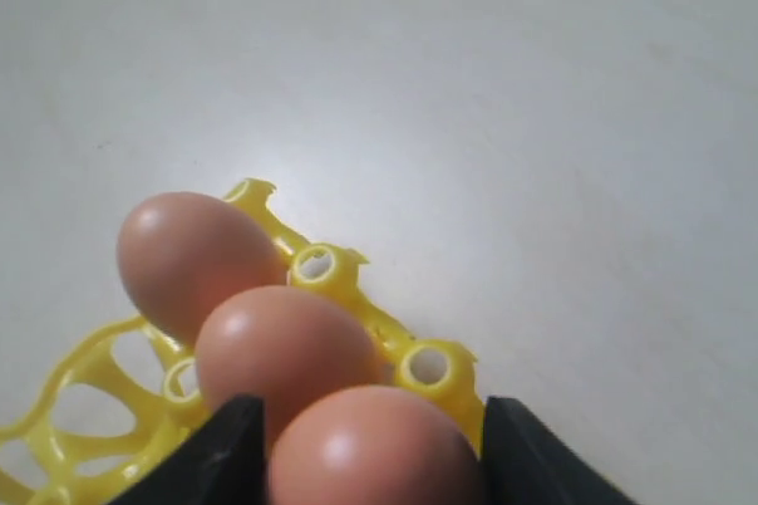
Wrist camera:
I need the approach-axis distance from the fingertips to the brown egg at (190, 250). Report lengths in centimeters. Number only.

5.5

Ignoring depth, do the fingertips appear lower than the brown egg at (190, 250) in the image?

yes

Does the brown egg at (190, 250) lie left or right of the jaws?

left

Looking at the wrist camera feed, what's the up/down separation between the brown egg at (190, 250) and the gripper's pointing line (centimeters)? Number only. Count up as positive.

2.1

